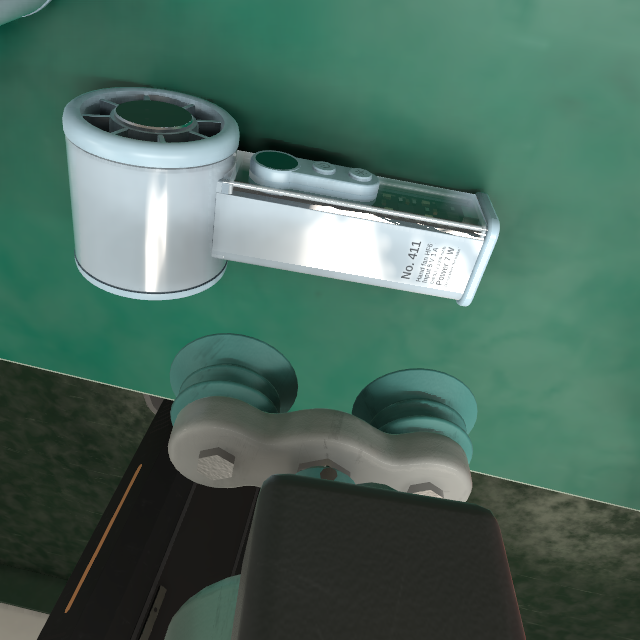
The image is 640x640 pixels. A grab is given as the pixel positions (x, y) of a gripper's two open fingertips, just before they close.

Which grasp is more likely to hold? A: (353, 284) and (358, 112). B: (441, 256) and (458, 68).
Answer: A

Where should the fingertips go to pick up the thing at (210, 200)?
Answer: [[209, 85], [230, 295]]

